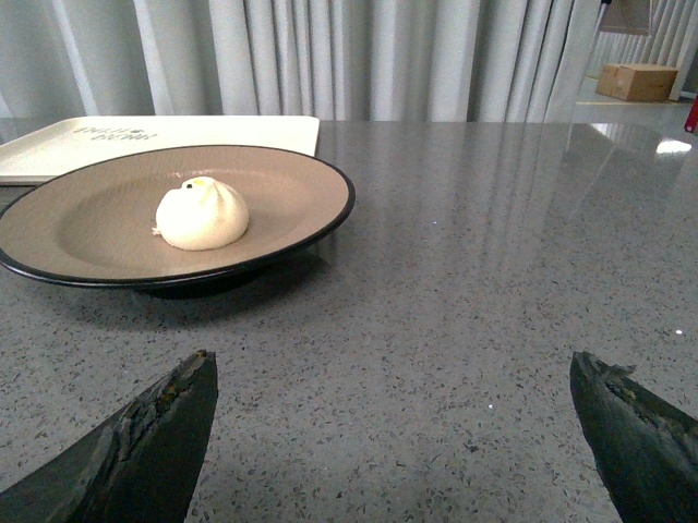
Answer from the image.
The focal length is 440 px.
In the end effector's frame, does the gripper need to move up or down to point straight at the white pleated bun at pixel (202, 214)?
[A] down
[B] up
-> A
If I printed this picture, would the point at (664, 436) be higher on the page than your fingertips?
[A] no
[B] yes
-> A
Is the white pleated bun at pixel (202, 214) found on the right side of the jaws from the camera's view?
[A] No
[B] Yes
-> A
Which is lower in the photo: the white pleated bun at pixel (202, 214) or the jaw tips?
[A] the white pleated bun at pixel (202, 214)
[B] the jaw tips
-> B
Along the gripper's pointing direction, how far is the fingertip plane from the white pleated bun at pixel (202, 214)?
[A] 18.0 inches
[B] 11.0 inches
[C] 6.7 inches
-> C
